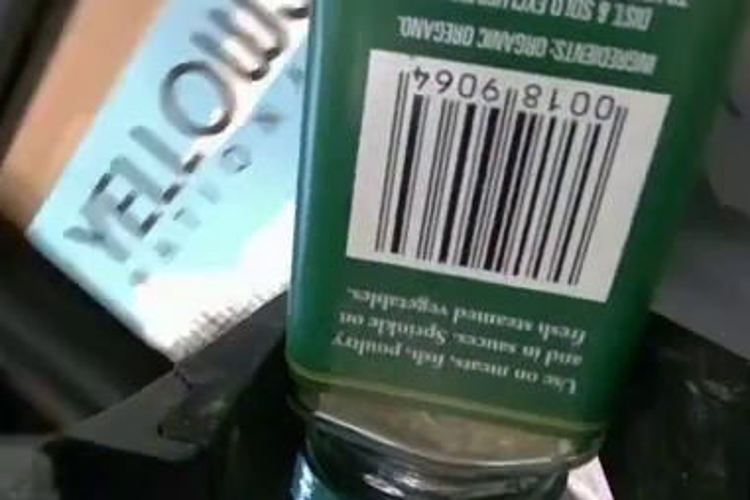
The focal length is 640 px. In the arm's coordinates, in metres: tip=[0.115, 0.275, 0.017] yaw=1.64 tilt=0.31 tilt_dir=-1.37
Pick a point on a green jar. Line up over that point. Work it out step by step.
Green jar: at (536, 138)
Going straight down, the gripper lands at: (441, 312)
Error right in the image ≈ 0.015 m
Error up in the image ≈ 0.041 m
Image right, in the arm's axes = (cos(yaw), sin(yaw)) = (cos(1.64), sin(1.64)) = (-0.069, 0.998)
Image up, in the arm's axes = (-sin(yaw), cos(yaw)) = (-0.998, -0.069)
Move = error right * image right + error up * image up = 0.015 * (-0.069, 0.998) + 0.041 * (-0.998, -0.069) = (-0.042, 0.012) m
Target = tip + move = (0.115, 0.275) + (-0.042, 0.012) = (0.073, 0.287) m
Distance to move = sqrt((-0.042)^2 + 0.012^2) = 0.044 m
Lined up before moving (within 0.02 m)? 0.044 >= 0.02, so no
